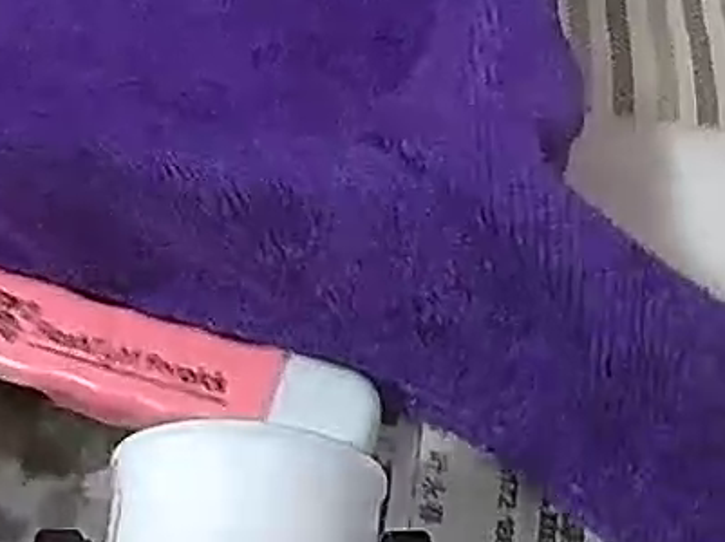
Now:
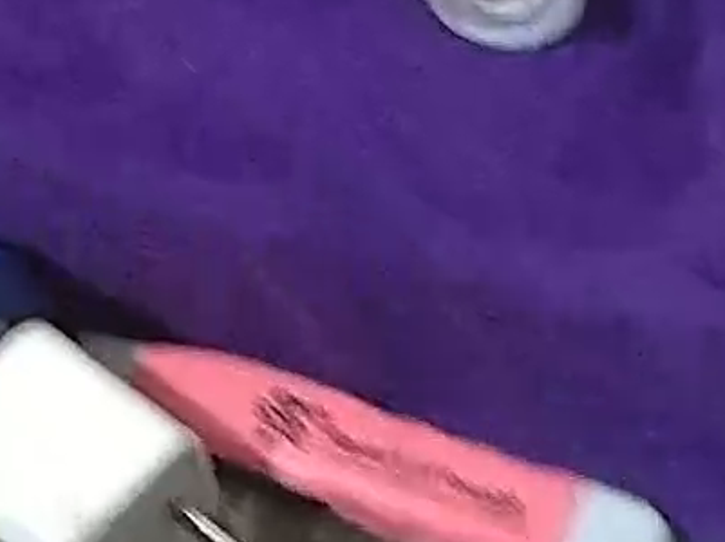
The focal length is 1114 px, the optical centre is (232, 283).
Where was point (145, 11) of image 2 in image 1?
out of view
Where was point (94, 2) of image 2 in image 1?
out of view
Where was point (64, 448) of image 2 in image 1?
out of view
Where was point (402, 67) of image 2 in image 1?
out of view
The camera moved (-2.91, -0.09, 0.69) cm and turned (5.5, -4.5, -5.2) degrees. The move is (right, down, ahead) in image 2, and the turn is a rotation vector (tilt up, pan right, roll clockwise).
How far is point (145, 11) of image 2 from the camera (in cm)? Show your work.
In image 1: out of view, so can't triangulate
Depth ~ 21.7 cm
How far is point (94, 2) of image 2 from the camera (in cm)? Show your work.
In image 1: out of view, so can't triangulate
Depth ~ 21.9 cm
